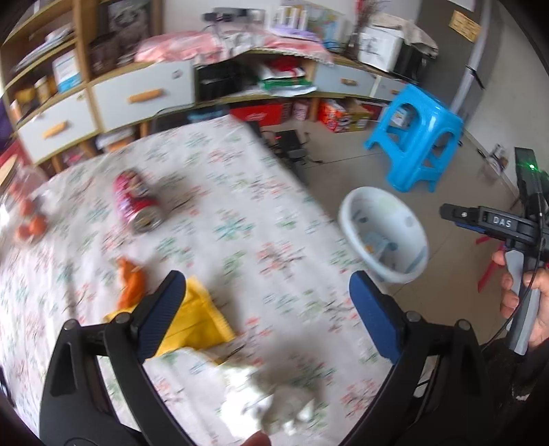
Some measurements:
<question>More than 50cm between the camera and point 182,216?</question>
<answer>No.</answer>
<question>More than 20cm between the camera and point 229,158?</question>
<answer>Yes.</answer>
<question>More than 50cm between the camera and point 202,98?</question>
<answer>Yes.</answer>
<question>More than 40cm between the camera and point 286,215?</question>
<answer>No.</answer>
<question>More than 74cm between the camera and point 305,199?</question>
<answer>No.</answer>
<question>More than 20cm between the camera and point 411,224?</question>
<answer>Yes.</answer>
